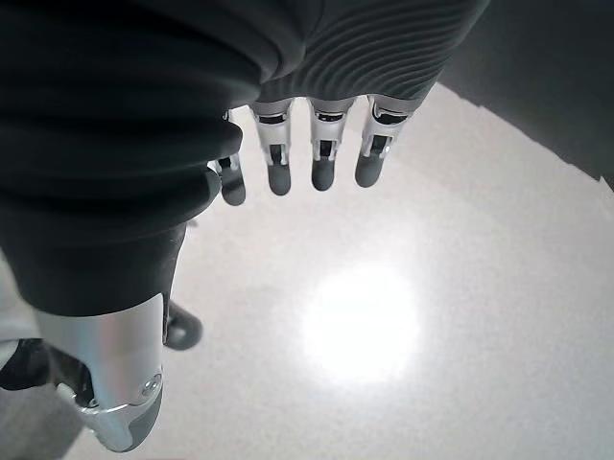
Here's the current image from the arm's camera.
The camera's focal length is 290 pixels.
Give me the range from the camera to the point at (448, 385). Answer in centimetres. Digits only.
52.4
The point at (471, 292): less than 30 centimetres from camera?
No.
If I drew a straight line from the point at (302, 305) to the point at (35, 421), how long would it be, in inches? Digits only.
17.7
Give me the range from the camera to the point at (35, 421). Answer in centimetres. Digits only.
45.2
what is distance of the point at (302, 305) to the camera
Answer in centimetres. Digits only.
50.7
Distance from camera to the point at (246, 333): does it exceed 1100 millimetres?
No.
